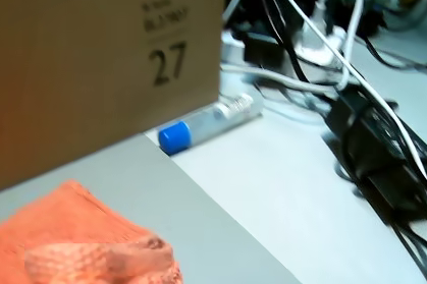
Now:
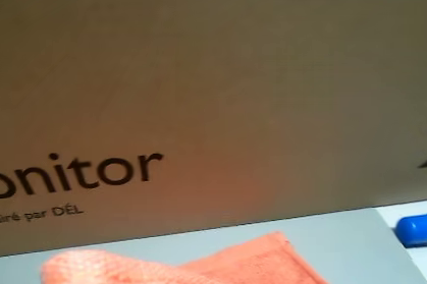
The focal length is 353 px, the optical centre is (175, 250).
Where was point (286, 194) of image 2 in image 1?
[51, 138]
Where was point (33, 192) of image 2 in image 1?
out of view
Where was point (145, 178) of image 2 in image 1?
out of view
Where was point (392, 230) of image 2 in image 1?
[158, 146]
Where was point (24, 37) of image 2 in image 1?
out of view
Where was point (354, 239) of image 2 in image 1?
[129, 162]
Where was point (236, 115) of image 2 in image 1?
out of view
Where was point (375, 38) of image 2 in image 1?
out of view
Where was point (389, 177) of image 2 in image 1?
[135, 100]
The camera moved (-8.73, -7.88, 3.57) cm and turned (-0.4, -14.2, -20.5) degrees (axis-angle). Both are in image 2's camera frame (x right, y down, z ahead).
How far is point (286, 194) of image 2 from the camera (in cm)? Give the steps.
Match in image 1: (51, 138)
Lens distortion: small
With the camera's turn undone = (51, 138) rotated by (0.4, 14.2, 20.5) degrees = (186, 120)
Parallax in x = 186 − 286 = -100 px
Pixels from centre = 186 − 175 = 11 px
Depth = (focal length × move right − pixels from centre × move ahead) / parallax = (353 × (-8.73) − 11 × 3.57) / (-100) = (-3081.69 − 39.27) / (-100) = -3120.96 / (-100) = 31.2 cm
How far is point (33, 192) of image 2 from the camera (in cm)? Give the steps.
Match in image 1: out of view, so can't triangulate
Depth by eye ≈ 26.4 cm
